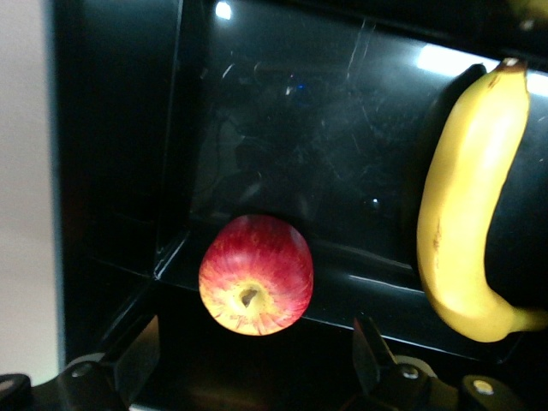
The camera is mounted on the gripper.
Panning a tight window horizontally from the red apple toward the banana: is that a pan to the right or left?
Right.
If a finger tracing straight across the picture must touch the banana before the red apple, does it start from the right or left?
Right.
